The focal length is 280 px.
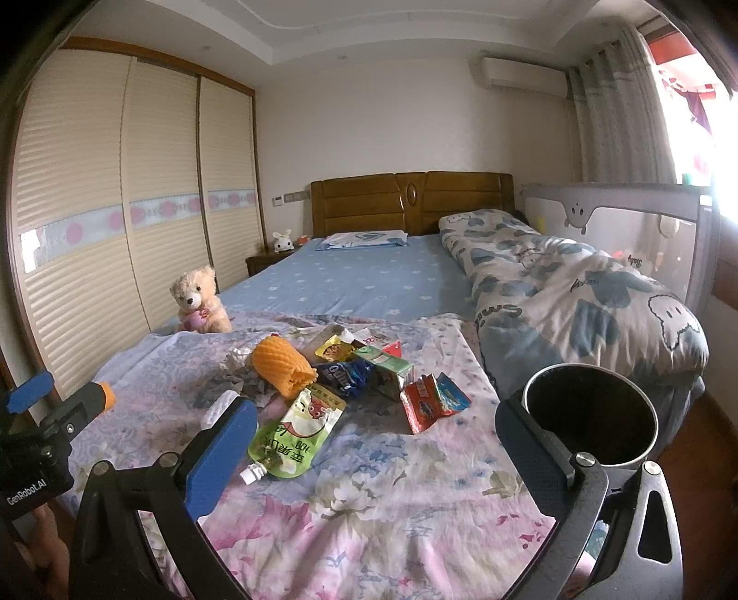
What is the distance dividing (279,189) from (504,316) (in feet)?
8.37

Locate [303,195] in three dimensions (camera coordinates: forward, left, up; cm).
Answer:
(241.0, 67.4, 112.3)

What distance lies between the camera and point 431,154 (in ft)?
6.90

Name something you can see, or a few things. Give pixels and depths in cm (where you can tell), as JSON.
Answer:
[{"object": "grey bed rail", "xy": [645, 217]}, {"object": "rolled patterned duvet", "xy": [576, 295], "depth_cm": 50.7}, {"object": "round bin", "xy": [595, 415], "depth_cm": 31.6}, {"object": "pouch", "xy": [295, 434], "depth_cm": 28.0}]

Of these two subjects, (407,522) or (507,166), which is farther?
(507,166)

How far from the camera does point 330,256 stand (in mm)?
1787

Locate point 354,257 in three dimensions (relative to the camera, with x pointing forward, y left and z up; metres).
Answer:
(1.691, 0.127, 0.358)

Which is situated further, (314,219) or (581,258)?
(314,219)

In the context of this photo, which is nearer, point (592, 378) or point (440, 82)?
point (592, 378)

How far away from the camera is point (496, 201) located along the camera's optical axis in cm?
210.9

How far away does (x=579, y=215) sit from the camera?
1.13 metres

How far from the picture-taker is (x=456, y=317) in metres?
0.65

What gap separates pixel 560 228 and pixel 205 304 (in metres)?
1.77

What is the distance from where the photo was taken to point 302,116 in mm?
2116

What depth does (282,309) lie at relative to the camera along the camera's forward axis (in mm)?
947

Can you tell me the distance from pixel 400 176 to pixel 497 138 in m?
0.94

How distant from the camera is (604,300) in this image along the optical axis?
45.5cm

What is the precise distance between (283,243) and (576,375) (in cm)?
237.3
